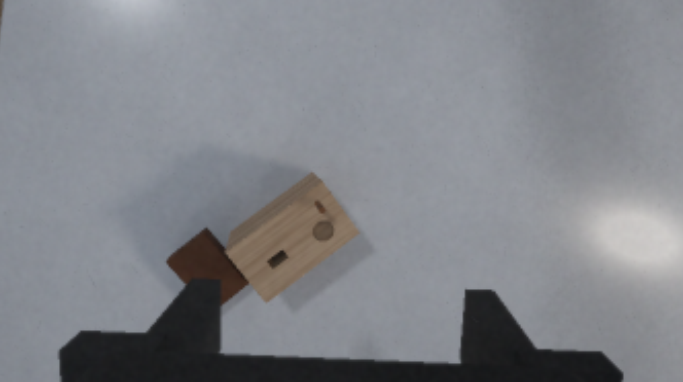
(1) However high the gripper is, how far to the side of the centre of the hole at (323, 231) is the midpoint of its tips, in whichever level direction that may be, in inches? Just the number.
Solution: 1.0
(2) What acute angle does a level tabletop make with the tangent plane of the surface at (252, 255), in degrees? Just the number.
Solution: 0
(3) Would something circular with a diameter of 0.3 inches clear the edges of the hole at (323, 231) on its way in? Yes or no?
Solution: Yes.
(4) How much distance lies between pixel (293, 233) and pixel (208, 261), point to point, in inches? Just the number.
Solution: 3.1
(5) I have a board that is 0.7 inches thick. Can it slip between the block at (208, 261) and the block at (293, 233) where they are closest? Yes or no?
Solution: No.
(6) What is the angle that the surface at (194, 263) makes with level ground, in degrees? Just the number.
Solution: 0
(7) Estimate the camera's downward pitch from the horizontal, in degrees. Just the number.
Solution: 76
